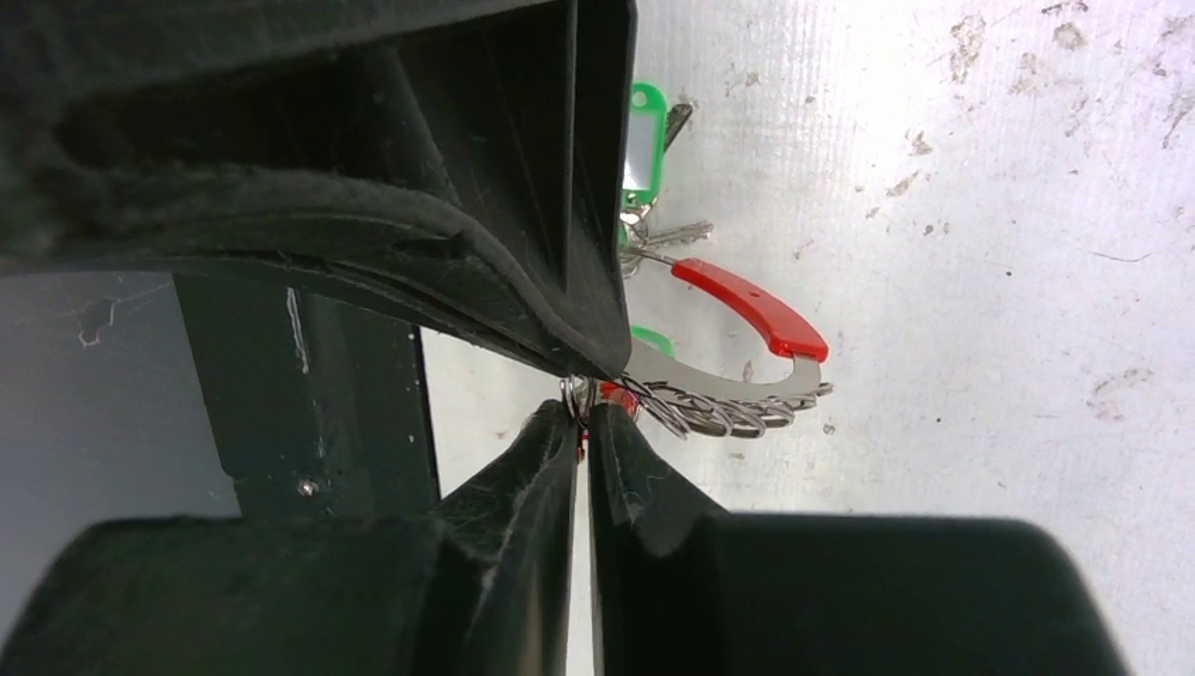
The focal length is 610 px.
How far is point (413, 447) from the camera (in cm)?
32.6
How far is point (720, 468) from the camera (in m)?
0.29
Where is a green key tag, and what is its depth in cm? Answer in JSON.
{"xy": [648, 106], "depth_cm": 24.4}
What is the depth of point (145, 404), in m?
0.35
